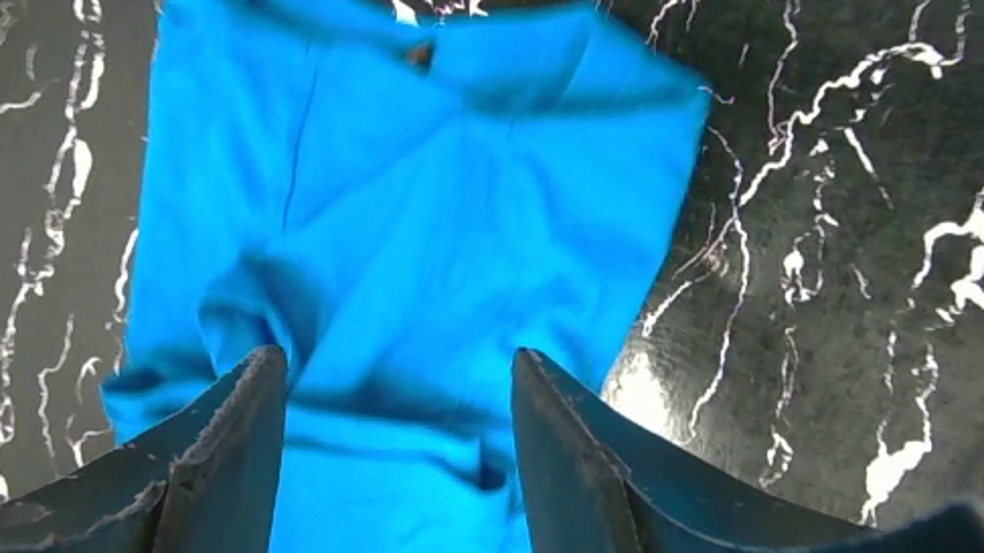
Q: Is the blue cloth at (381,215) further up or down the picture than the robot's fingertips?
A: up
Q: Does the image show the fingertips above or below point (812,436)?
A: above
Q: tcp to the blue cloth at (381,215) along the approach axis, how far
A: 0.143 m
